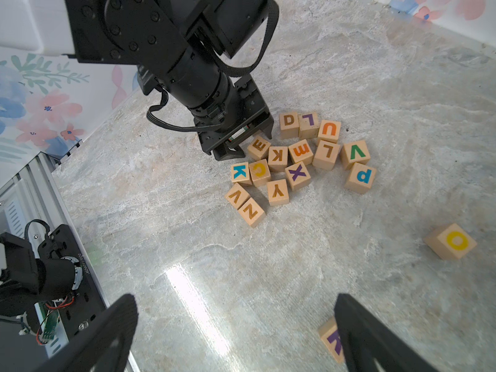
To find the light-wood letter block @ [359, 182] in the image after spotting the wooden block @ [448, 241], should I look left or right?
left

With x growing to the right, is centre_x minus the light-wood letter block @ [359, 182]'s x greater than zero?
no

